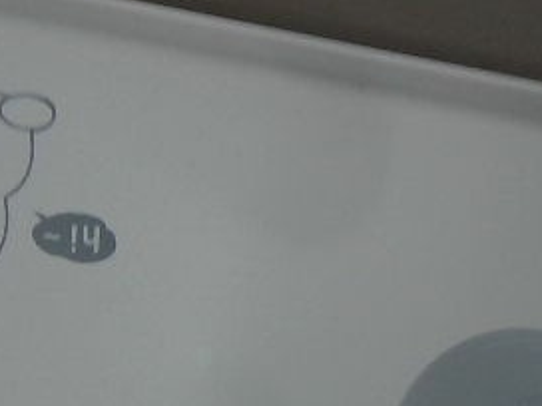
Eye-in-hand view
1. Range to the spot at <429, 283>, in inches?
13.4 in.
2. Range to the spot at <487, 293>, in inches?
13.4 in.
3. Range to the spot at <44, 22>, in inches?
13.4 in.
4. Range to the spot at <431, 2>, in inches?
13.2 in.
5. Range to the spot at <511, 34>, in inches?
13.2 in.
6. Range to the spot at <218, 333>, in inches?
13.6 in.
